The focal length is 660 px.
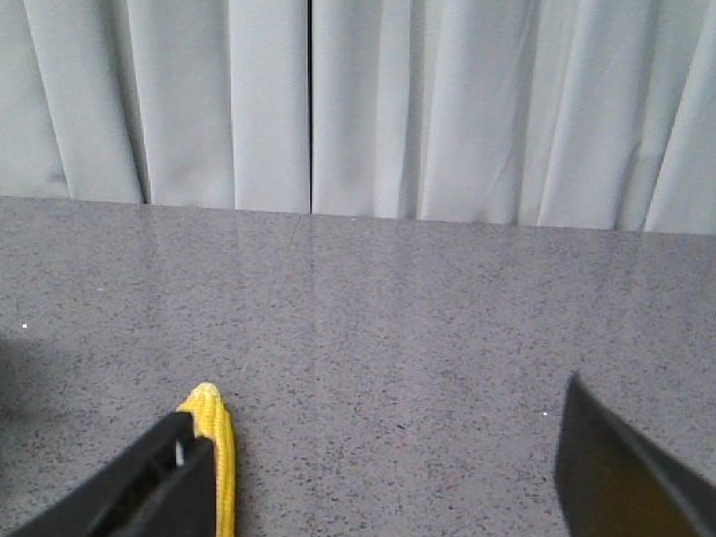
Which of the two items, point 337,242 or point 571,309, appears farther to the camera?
point 337,242

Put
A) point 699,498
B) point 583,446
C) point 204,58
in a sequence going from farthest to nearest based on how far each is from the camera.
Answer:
point 204,58
point 583,446
point 699,498

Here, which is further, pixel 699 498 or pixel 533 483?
pixel 533 483

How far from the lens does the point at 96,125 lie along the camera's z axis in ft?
2.45

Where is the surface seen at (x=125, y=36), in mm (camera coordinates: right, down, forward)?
(-249, -248, 720)

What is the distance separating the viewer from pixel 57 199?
2.613 ft

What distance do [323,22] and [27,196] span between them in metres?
0.41

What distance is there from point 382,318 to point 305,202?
0.24 m

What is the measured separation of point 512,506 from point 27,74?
657mm

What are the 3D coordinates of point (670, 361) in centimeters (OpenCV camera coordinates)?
(25.8, 7.7, 54.4)

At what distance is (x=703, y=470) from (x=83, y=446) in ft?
1.34

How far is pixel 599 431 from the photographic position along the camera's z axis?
9.8 cm

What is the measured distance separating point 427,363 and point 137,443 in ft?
1.46

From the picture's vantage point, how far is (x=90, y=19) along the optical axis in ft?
2.28

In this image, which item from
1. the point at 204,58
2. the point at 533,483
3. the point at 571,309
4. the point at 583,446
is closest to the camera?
the point at 583,446

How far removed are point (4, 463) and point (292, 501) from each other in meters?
0.18

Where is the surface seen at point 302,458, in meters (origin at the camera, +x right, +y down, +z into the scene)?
(-0.036, 0.125, 0.435)

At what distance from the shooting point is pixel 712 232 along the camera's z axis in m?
0.77

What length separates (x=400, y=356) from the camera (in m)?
0.54

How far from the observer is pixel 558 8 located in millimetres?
662

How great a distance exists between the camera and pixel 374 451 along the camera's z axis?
442 millimetres

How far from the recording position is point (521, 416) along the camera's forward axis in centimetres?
47.7

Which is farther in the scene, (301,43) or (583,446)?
(301,43)
